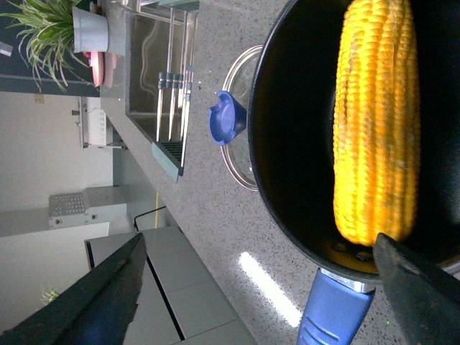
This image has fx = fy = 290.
Prompt: Which sits nearest the claw tips: the pot located at column 291, row 104 or the corn located at column 377, row 108? Use a full sentence.
Response: In the comparison of the pot located at column 291, row 104 and the corn located at column 377, row 108, the gripper's nearest is the corn.

